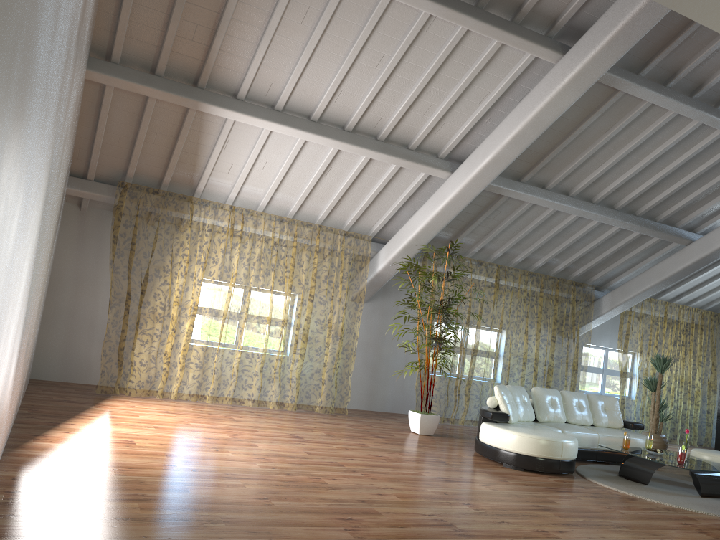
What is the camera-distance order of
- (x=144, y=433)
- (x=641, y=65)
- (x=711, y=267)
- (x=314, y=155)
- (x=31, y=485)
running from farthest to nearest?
(x=711, y=267) > (x=314, y=155) > (x=641, y=65) > (x=144, y=433) > (x=31, y=485)

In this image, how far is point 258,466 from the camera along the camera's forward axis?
16.0ft

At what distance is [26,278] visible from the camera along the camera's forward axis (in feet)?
10.0

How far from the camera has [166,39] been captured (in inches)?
239

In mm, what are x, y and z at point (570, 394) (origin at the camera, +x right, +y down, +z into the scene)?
(2729, 1618, 8255)

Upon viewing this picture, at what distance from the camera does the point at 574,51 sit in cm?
615

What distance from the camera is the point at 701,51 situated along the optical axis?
22.0 ft

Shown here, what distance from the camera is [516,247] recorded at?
9.97 metres

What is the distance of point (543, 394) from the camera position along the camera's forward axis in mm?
8003

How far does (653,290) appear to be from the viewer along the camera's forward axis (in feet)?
33.8

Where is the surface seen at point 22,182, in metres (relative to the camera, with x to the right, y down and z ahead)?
(-0.99, -0.26, 1.87)

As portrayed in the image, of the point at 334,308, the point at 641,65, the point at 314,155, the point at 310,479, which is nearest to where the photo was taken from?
the point at 310,479

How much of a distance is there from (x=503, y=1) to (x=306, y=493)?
4737mm

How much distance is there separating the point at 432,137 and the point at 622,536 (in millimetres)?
4814

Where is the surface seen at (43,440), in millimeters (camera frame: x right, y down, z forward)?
(-2342, 1262, 4702)

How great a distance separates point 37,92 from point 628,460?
6642mm

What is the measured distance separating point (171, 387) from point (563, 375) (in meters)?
9.23

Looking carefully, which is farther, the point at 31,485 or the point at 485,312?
the point at 485,312

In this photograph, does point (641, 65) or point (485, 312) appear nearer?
point (641, 65)

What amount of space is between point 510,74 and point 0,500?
592 cm

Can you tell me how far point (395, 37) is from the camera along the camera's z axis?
6.32m

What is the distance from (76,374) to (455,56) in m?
6.10

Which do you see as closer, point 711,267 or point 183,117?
point 183,117
